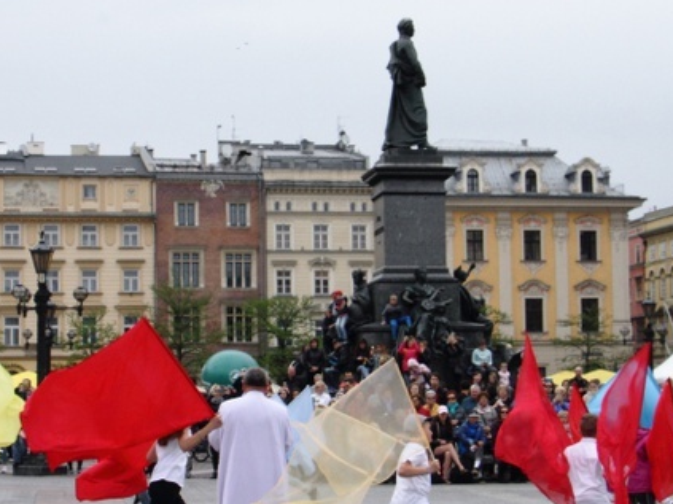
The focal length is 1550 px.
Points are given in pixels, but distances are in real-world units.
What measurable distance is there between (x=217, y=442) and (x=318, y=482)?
1042 mm

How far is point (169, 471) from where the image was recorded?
11.7 meters

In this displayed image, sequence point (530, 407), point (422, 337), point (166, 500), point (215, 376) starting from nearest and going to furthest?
point (166, 500)
point (530, 407)
point (422, 337)
point (215, 376)

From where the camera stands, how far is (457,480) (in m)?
26.9

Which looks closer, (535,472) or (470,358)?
(535,472)

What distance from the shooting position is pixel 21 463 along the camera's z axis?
31403 mm

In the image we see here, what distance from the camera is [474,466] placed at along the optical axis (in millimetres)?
26846

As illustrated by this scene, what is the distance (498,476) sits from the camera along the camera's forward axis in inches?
1074

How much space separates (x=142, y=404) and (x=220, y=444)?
2.68 ft

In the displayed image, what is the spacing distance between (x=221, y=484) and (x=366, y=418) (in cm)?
126

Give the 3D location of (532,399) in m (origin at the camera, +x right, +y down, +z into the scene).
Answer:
(1.73, 1.31, 13.88)

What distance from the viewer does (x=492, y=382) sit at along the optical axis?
2890cm

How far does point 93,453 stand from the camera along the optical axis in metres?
12.2

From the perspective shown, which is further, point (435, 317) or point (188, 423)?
point (435, 317)

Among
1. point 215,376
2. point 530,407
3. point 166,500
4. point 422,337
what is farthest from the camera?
point 215,376

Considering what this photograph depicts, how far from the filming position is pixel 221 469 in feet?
40.7

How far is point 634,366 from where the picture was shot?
13732 millimetres

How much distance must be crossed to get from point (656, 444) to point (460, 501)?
8.37m

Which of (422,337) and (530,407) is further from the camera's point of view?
(422,337)

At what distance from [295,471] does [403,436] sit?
0.90 meters

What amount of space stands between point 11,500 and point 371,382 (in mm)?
12029

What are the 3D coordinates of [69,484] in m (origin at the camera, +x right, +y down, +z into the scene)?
(-4.76, 4.14, 27.48)

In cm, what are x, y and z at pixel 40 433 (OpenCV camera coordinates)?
(-233, 143, 1215)
